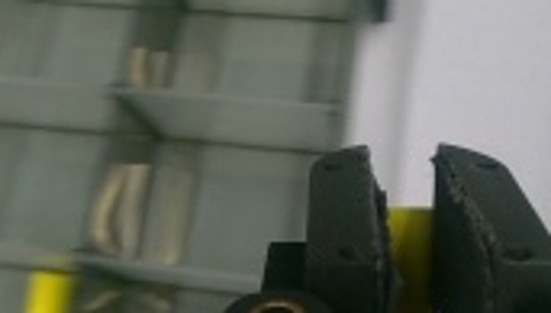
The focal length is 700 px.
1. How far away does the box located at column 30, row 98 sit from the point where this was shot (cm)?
23 cm.
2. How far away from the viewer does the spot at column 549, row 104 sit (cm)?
23 cm.
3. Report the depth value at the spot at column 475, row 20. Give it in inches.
9 in.
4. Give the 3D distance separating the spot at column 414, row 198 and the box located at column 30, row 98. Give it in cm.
12 cm.
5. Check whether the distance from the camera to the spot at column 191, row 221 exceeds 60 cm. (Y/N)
N.
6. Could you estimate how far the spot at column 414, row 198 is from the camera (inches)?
9 in.
